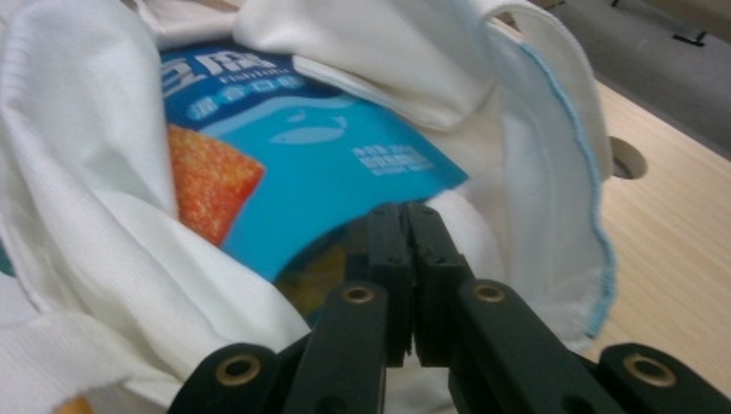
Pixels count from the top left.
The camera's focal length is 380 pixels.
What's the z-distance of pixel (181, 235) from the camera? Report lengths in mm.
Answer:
99 mm
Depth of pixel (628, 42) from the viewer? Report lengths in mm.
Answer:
2157 mm
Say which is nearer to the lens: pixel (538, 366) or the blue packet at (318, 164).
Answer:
Pixel (538, 366)
